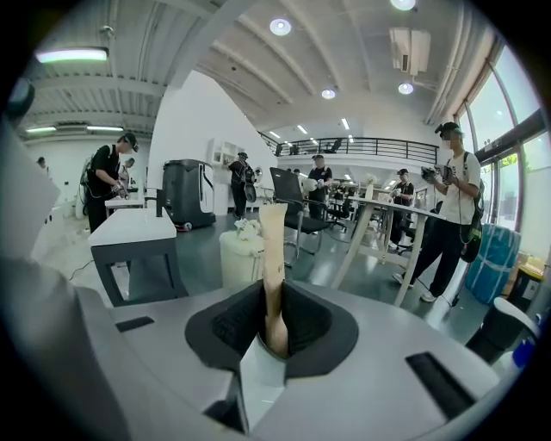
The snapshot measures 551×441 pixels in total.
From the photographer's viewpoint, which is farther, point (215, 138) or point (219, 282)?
point (215, 138)

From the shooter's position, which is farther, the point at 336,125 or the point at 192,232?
the point at 336,125

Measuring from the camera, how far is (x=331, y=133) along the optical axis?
5542 millimetres

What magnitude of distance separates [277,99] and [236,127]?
464.2cm

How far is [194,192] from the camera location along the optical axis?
1.745 m

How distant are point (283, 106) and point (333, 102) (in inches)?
113.33

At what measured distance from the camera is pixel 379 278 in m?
1.215

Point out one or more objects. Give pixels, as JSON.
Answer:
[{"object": "toothbrush", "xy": [274, 251]}]

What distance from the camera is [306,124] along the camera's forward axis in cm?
588.3

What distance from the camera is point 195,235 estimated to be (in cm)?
167.5

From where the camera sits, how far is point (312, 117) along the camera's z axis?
5.413 meters

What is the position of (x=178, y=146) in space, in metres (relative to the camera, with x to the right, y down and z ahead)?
(-1.910, -1.397, 2.048)

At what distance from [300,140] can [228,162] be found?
5040 mm

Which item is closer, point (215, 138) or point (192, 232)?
point (192, 232)

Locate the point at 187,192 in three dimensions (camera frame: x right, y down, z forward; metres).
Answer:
(-1.261, -0.354, 1.651)

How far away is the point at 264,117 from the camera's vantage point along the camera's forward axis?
7.006 meters

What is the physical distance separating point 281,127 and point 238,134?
439.7cm

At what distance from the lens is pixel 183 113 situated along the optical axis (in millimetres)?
1931
